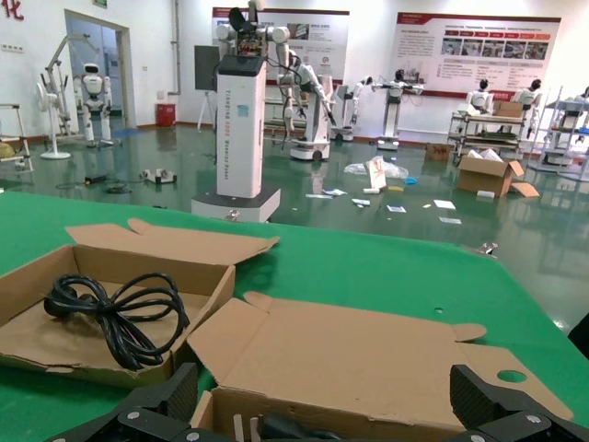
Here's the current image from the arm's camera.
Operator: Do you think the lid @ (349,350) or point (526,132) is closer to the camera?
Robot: Closer: the lid @ (349,350)
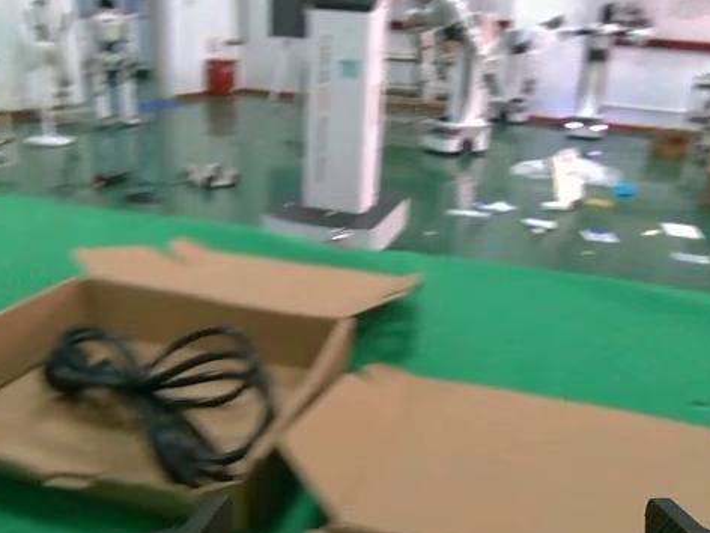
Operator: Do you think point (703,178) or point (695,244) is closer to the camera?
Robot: Closer: point (695,244)
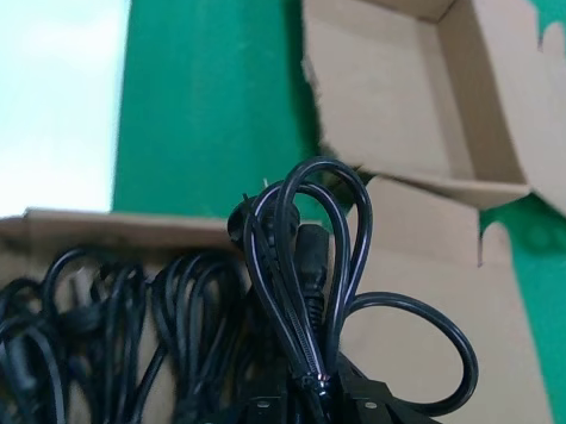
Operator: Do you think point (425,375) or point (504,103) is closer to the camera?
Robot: Closer: point (425,375)
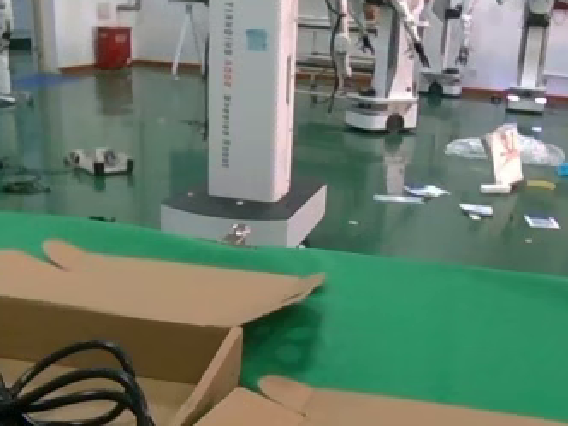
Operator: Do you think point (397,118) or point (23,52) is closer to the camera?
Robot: Closer: point (397,118)
